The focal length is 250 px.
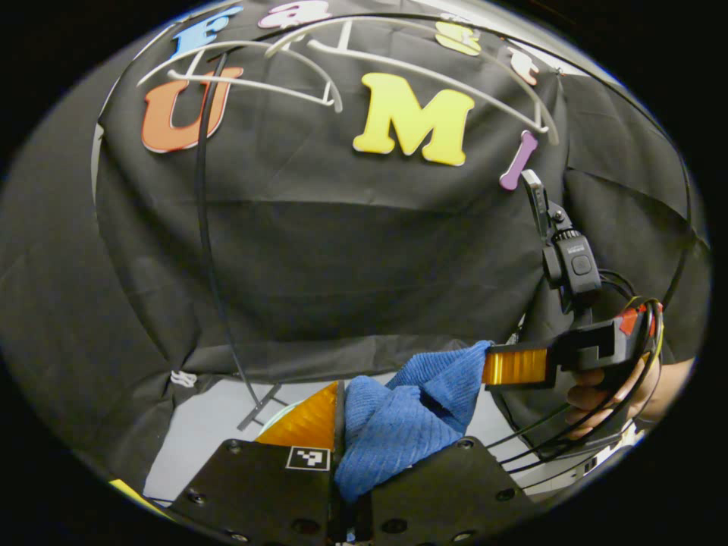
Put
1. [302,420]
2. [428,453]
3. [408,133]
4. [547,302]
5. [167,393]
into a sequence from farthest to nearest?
[547,302]
[167,393]
[408,133]
[302,420]
[428,453]

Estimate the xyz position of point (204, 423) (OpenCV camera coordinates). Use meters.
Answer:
(-0.679, 0.739, 0.675)

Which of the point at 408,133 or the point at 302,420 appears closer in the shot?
the point at 302,420

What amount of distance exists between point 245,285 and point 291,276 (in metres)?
0.15

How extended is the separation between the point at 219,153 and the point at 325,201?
0.32 m

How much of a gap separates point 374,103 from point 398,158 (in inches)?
7.33

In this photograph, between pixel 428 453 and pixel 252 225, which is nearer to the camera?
pixel 428 453

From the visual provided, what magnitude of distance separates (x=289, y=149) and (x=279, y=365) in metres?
0.91

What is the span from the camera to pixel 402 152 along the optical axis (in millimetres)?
567

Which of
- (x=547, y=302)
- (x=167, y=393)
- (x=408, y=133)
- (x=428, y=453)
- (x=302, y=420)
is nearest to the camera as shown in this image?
(x=428, y=453)

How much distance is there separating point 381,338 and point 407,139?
0.84m

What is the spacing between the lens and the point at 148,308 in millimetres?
606

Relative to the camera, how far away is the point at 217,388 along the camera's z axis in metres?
0.87

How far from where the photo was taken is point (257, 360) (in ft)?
2.88

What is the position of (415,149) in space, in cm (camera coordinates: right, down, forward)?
(14.4, -37.9, 56.5)

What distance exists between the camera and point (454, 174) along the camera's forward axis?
62.4 centimetres

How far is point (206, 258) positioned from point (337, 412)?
44.0 cm

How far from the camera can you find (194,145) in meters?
0.41

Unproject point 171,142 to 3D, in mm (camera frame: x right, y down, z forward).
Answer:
(-490, -390, 383)

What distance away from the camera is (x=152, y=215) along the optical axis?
47.6 cm

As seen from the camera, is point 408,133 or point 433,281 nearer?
point 408,133

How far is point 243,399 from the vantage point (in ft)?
2.79

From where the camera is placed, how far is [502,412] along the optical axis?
0.81 m
